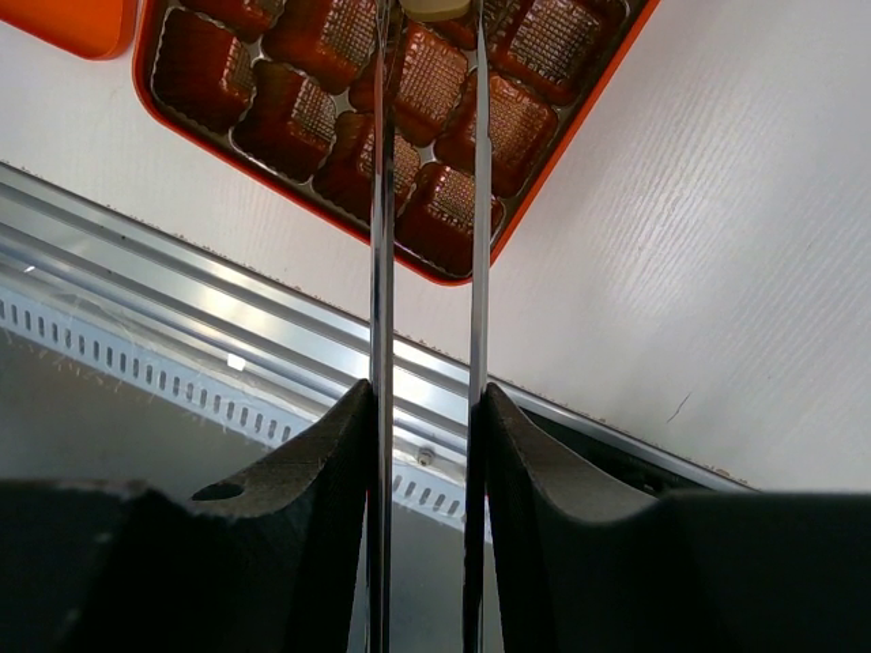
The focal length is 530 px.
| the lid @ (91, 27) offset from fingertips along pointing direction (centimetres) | 22 |
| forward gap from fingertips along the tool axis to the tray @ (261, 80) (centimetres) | 16 |
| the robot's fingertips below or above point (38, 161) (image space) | below |
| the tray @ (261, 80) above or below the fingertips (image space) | above |
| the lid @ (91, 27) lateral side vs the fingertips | left |
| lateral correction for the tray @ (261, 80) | left |
